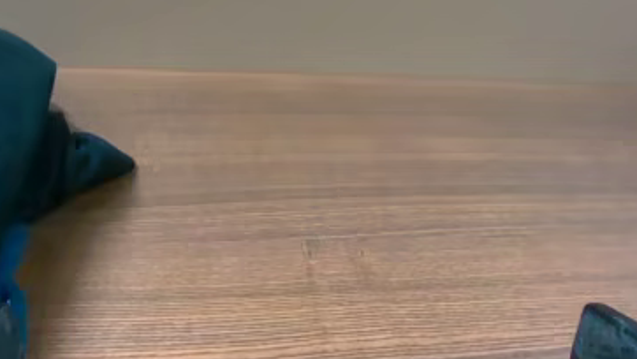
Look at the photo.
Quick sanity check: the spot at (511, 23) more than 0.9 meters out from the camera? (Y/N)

N

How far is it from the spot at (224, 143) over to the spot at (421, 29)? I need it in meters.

roughly 0.274 meters

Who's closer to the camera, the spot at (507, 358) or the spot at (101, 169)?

the spot at (507, 358)

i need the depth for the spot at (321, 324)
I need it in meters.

roughly 0.335 meters

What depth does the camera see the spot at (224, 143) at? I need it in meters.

roughly 0.487 meters

